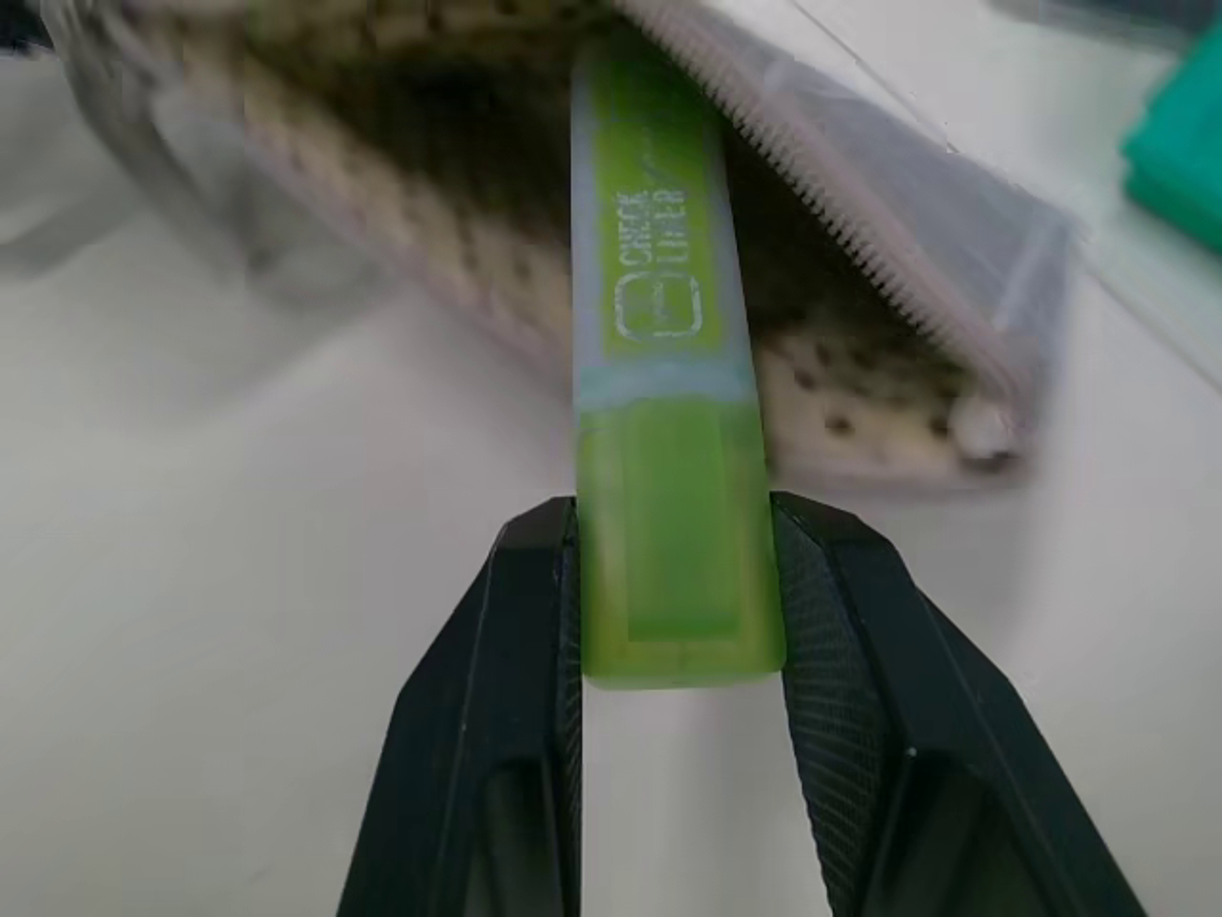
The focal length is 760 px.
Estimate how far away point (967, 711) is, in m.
0.061
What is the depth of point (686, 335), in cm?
10.0
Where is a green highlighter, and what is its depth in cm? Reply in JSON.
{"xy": [680, 593], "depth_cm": 8.5}
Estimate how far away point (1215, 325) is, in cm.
24.9
